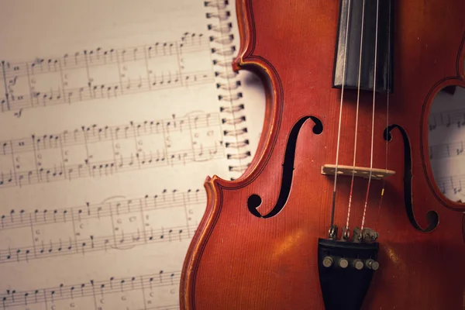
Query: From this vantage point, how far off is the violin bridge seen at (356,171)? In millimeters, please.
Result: About 459 millimeters
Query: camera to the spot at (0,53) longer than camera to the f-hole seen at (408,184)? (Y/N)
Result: Y
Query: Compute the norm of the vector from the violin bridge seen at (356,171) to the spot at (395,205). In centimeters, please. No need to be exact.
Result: About 4 centimeters
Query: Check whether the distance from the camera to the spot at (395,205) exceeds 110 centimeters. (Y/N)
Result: N
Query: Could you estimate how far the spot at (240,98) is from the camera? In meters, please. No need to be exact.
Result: About 0.56 meters
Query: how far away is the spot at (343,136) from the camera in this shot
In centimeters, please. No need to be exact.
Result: About 47 centimeters
